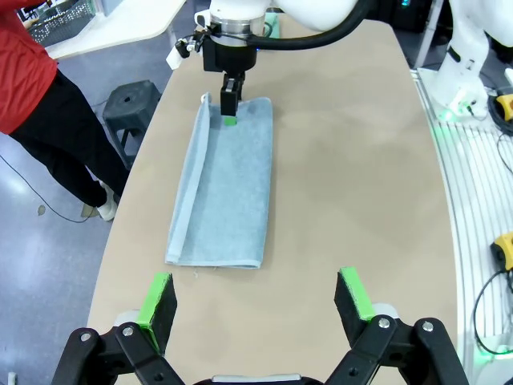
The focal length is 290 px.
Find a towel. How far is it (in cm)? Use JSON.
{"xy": [218, 228], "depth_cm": 46.4}
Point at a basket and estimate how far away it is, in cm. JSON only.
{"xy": [61, 22], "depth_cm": 85.1}
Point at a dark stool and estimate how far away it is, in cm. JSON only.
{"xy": [131, 106], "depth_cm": 132.2}
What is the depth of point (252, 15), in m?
0.369
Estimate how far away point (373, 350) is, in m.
0.078
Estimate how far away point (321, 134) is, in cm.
53.7
